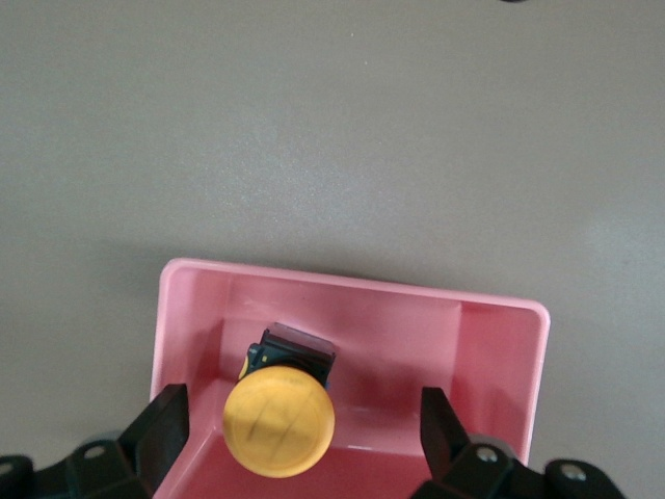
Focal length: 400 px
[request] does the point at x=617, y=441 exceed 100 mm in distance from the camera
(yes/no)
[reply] Yes
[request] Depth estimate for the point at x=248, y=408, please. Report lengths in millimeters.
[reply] I'd estimate 133 mm.
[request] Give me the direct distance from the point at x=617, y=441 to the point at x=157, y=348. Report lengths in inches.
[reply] Close to 9.7 in.
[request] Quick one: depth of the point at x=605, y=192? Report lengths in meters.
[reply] About 0.218 m.
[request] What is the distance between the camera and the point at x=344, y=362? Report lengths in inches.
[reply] The camera is 8.5 in from the point at x=344, y=362.
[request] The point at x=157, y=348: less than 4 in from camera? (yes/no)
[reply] No
